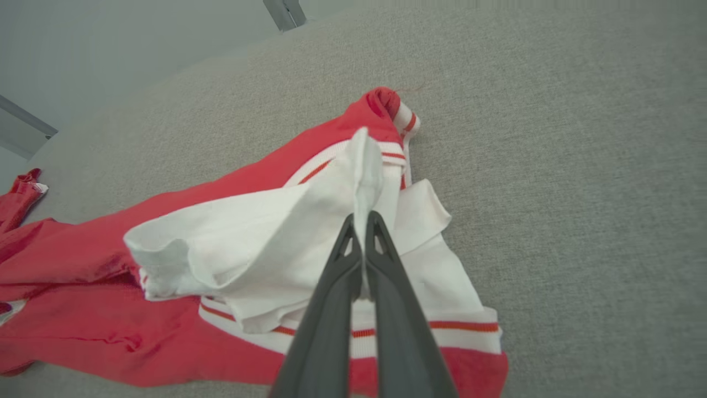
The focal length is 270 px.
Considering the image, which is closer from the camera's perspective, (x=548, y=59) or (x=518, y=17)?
(x=548, y=59)

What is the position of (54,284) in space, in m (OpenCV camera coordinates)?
(-0.252, 0.074, 0.217)

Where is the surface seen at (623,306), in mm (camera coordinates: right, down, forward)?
(122, 49, 118)

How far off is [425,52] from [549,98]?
108mm

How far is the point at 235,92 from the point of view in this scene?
0.997ft

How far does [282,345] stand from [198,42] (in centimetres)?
81.1

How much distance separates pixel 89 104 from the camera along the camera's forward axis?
852 millimetres

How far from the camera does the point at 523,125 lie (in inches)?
6.79

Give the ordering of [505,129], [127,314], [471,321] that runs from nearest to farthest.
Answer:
1. [471,321]
2. [505,129]
3. [127,314]

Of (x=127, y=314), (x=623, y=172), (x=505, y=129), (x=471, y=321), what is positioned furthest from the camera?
(x=127, y=314)

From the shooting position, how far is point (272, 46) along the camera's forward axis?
348 mm

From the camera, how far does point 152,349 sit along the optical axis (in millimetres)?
176

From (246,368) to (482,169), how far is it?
0.585ft

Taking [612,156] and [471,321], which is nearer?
[471,321]

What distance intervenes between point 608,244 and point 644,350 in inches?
1.86

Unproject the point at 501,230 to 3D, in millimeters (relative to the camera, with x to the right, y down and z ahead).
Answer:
(81, 18, 148)

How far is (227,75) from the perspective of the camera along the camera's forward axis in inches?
13.31

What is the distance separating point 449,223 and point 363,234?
0.289 feet

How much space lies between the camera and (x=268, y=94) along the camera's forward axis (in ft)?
0.911

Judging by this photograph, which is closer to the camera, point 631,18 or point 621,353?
point 621,353

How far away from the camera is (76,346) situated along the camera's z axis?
0.197 m

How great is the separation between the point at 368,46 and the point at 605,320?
0.272 meters

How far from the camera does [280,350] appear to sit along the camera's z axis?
13.6 centimetres
